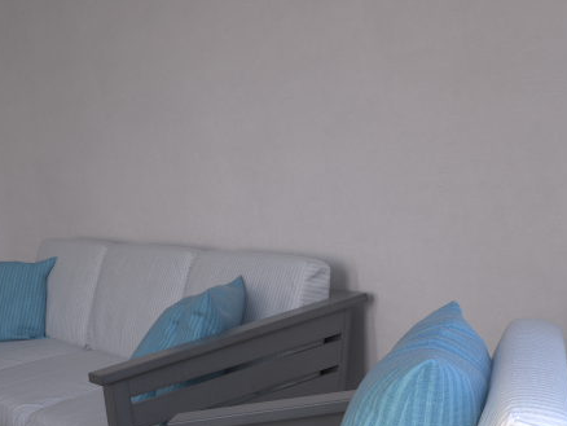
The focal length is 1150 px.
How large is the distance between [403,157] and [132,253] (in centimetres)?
135

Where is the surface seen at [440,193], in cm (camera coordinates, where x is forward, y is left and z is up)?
(289, -40, 5)

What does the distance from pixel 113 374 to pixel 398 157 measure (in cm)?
93

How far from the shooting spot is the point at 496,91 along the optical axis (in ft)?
8.78

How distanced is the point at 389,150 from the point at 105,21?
173 centimetres

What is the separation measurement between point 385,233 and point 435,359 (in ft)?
5.22

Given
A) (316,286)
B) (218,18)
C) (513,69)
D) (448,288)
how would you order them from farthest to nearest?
(218,18), (316,286), (448,288), (513,69)

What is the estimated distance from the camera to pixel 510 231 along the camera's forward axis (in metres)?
2.70

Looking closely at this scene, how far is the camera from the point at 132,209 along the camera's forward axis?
14.5 ft

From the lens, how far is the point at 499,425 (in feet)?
4.70

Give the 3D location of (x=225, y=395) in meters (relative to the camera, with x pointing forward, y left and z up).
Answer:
(2.93, 0.15, -0.47)

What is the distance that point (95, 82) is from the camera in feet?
14.9

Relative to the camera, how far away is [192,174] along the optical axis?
3.99 metres

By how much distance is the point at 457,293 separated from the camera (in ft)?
9.48

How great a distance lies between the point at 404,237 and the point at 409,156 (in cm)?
22

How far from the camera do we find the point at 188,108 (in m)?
3.94

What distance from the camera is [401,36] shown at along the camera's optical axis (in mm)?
2937

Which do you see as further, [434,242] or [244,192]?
[244,192]

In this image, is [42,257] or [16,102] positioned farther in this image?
[16,102]

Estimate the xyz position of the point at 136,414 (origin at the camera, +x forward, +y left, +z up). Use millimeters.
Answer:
(2799, 359, -494)

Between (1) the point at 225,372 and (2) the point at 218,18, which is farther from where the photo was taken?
(2) the point at 218,18

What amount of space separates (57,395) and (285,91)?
1149 mm

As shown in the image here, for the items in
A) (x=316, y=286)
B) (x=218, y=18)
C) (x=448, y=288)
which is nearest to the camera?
(x=448, y=288)
